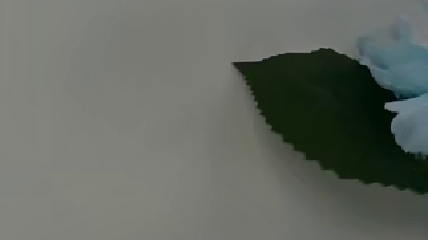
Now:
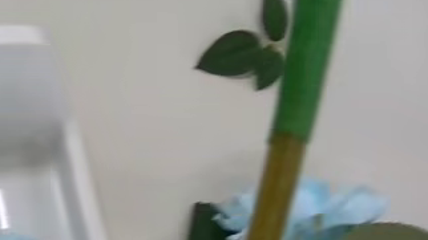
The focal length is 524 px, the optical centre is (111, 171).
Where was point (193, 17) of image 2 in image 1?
out of view
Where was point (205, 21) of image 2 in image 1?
out of view
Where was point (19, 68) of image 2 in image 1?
out of view
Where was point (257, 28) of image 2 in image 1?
out of view
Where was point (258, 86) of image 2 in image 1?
out of view
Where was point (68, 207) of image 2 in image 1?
out of view
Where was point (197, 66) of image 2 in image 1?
out of view
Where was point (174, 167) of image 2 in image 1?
out of view
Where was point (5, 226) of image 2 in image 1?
out of view
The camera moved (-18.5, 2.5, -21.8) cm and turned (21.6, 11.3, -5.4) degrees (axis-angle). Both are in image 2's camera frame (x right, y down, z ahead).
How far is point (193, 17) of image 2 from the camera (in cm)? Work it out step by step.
Match in image 1: out of view, so can't triangulate
Estimated depth ≈ 53.1 cm
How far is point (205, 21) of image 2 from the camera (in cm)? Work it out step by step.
Match in image 1: out of view, so can't triangulate
Estimated depth ≈ 53.3 cm
